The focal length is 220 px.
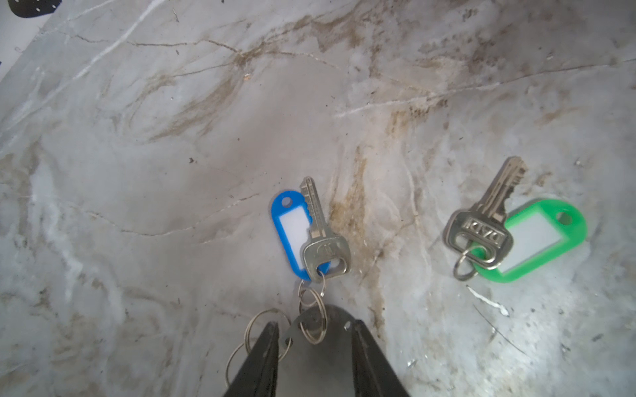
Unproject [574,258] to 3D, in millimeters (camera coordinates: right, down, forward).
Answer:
(118, 20, 99)

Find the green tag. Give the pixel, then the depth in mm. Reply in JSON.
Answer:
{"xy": [534, 240], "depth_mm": 101}

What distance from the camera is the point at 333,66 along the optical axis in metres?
0.14

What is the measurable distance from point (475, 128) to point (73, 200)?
26.8 cm

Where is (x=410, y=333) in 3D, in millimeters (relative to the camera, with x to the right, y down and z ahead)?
(47, 56, 107)

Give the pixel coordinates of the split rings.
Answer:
(312, 320)

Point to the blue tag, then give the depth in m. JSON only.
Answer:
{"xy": [285, 231], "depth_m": 0.126}

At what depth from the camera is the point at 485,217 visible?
10.6cm

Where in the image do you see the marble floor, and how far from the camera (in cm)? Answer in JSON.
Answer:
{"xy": [173, 138], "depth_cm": 15.4}

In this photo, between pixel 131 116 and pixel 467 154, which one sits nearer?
pixel 467 154

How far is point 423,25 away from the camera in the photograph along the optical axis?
0.428 feet

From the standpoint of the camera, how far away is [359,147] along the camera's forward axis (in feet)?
0.42

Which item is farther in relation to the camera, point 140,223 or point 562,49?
point 140,223

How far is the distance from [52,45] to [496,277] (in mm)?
368

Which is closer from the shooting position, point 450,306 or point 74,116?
point 450,306

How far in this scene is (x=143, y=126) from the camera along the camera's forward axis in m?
0.16

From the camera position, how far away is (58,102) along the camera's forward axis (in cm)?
18.4

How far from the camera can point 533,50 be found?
0.381 feet

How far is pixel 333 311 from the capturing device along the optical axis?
115 millimetres

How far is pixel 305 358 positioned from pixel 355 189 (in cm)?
8.8

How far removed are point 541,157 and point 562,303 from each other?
0.208ft
